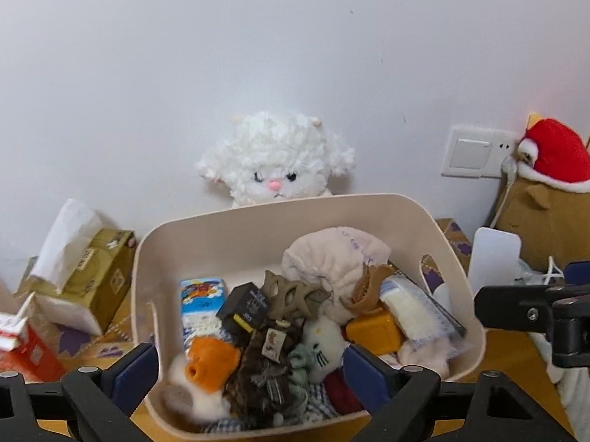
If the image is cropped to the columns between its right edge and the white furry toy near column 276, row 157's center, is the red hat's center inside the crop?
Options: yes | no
yes
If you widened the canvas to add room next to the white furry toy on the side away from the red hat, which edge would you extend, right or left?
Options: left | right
left
